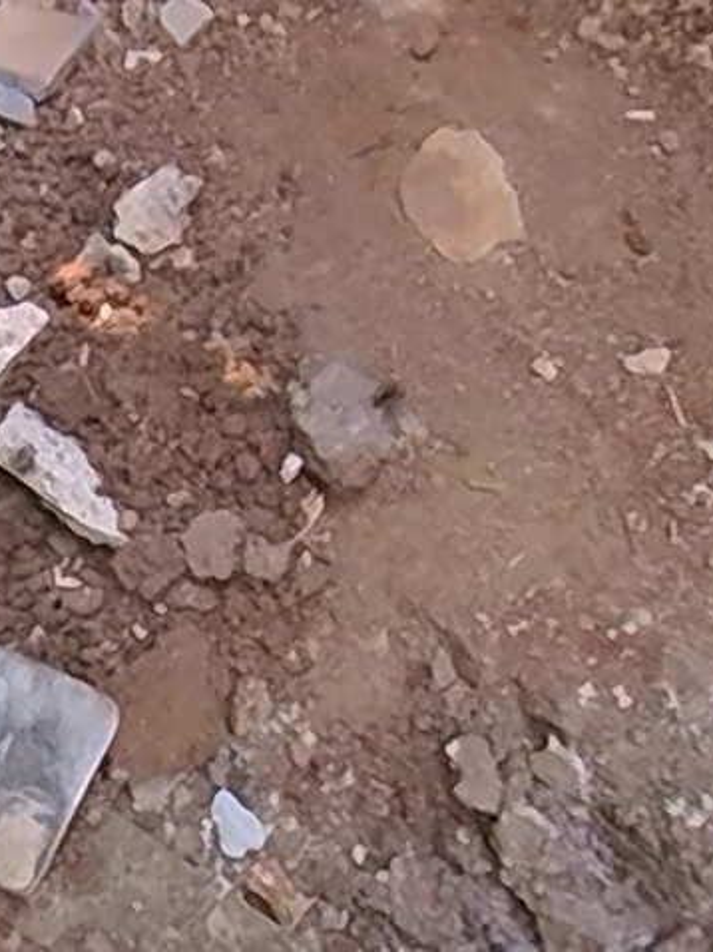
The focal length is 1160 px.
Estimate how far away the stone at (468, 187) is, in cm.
106.6
